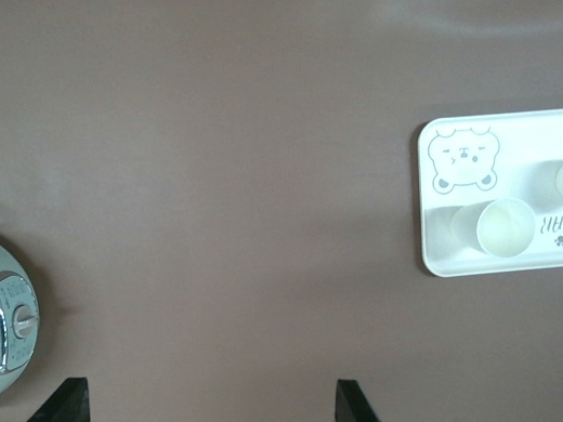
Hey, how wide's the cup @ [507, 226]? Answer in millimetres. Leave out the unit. 68
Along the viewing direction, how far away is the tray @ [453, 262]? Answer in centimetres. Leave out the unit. 59.7
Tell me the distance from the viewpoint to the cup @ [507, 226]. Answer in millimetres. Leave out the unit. 524
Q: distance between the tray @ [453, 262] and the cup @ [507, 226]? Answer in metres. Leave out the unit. 0.093
